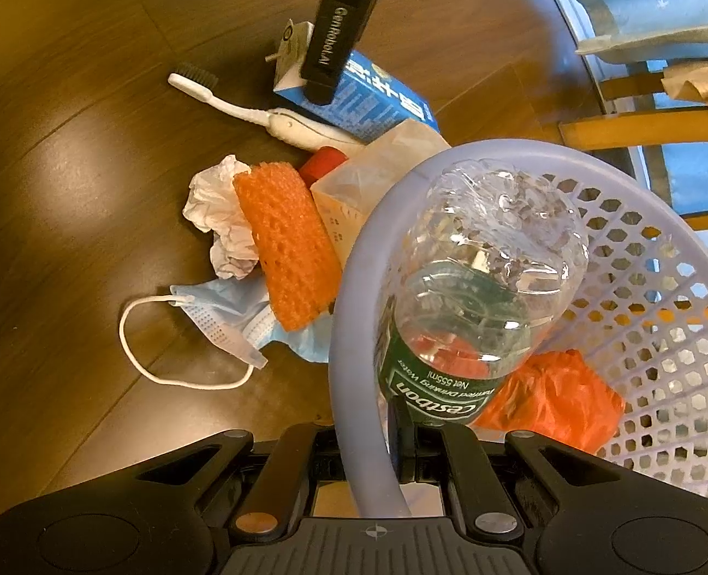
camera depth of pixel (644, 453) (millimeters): 189
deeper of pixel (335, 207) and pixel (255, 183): pixel (335, 207)
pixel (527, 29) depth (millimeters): 502
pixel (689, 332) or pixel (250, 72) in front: pixel (689, 332)
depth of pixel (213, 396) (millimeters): 231
